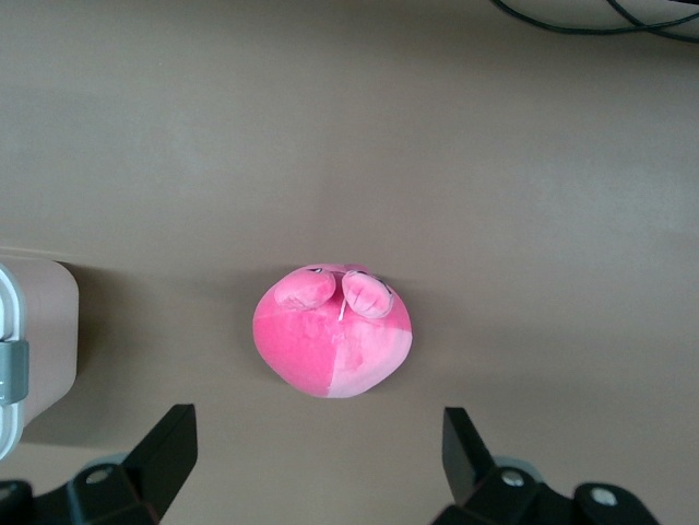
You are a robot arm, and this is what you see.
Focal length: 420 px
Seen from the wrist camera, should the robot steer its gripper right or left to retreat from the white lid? Right
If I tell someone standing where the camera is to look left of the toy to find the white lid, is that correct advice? Yes
